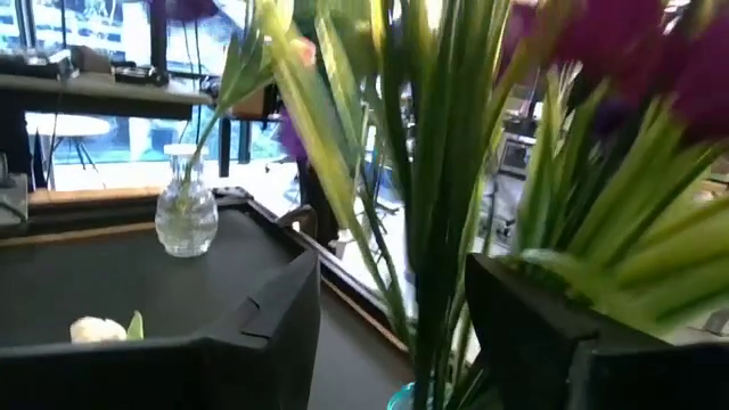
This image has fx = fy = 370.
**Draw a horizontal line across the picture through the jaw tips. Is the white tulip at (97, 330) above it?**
No.

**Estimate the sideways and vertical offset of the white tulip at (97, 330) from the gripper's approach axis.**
Move the gripper 24.1 centimeters left and 15.0 centimeters down.

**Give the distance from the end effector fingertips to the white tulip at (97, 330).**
32.4 centimeters from the fingertips.

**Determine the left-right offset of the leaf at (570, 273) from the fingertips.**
3.8 centimeters right.

